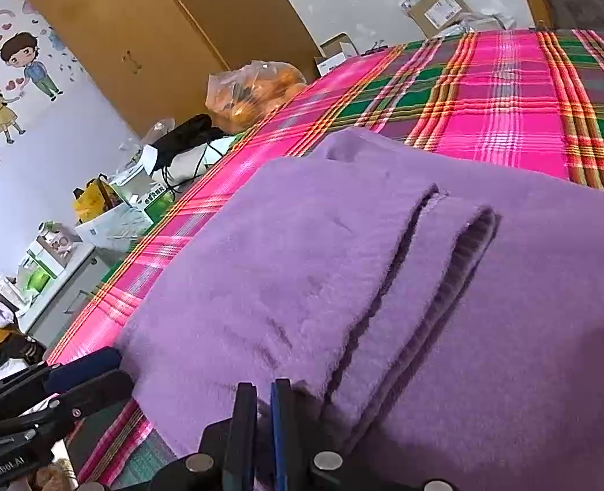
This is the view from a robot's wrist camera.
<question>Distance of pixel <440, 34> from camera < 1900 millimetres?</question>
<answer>Yes.</answer>
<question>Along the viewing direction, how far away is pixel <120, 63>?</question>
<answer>~1260 millimetres.</answer>
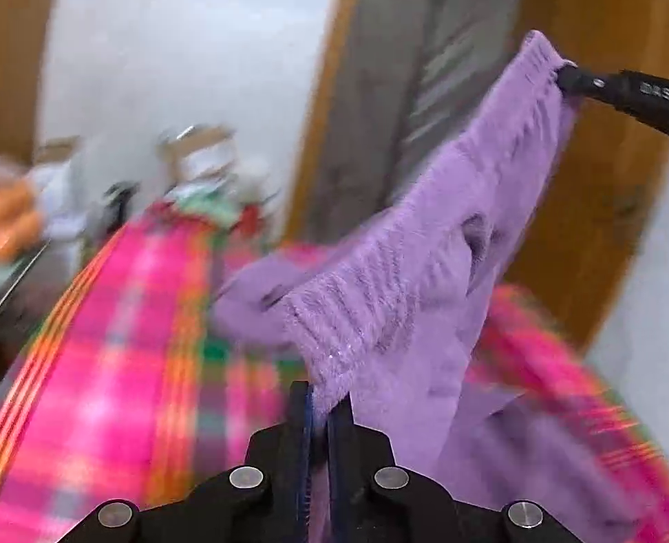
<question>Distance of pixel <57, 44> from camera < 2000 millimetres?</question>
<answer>Yes.</answer>
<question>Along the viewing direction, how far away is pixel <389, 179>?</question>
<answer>~1840 millimetres.</answer>
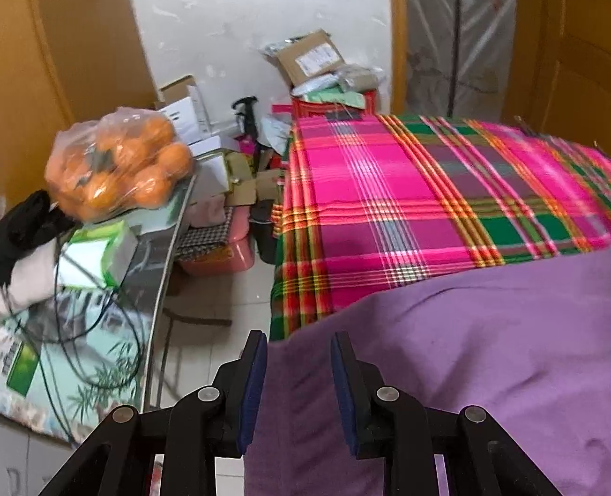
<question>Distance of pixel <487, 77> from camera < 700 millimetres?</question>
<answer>No.</answer>
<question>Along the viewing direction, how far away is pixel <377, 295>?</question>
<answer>~164 millimetres.</answer>
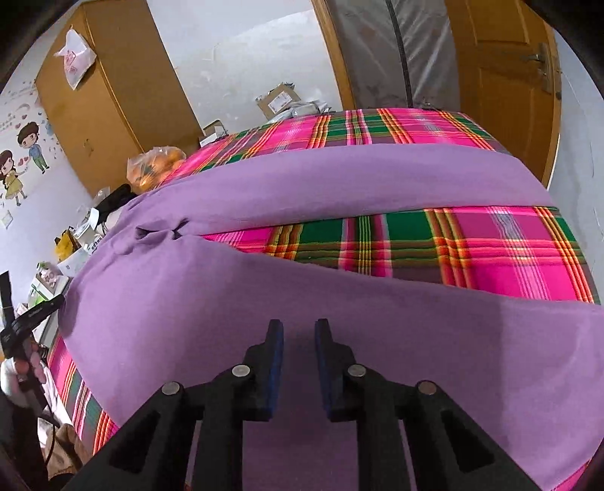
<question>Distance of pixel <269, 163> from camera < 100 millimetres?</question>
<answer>No.</answer>
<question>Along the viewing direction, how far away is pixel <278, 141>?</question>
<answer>~414 millimetres.</answer>
